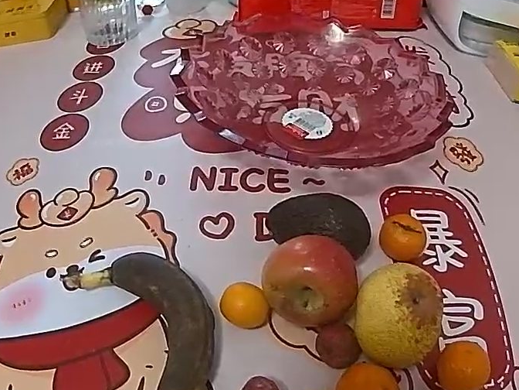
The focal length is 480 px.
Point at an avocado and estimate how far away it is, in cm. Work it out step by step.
Pixel: (323, 213)
Endpoints: (270, 211), (371, 232)
Span in the image = sqrt((371 - 270)^2 + (232 - 211)^2) = 103 px
Actual span: about 8.0 cm
Depth = focal length * actual span / span in the image = 480 * 8.0 / 103 = 37.3 cm
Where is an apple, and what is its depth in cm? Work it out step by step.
Pixel: (310, 283)
Endpoints: (261, 280), (357, 280)
Span in the image = 357 - 261 = 96 px
Actual span: about 6.4 cm
Depth = focal length * actual span / span in the image = 480 * 6.4 / 96 = 32.0 cm
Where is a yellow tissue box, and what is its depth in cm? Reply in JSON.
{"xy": [31, 15], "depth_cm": 58.6}
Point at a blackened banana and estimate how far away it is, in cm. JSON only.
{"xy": [147, 276], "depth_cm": 34.2}
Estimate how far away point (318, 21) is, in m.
0.50
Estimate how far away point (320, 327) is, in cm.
32.5
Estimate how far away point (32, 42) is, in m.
0.62
